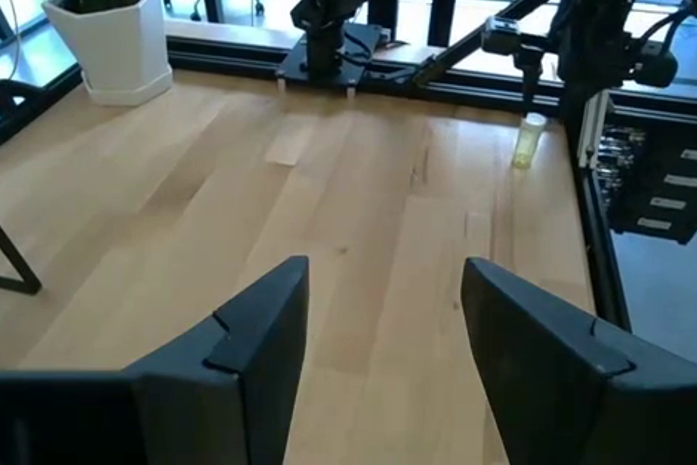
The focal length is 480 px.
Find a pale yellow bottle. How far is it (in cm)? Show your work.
Pixel: (533, 123)
Edges: (517, 166), (536, 115)
Span in pixels = √((536 - 517)² + (166 - 115)²) = 54 px
Physical span ≈ 6.7 cm
Depth = focal length × physical span / span in pixels = 480 × 6.7 / 54 = 59.6 cm
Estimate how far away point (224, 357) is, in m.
0.06
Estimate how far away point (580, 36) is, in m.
0.46
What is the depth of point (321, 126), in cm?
65.8
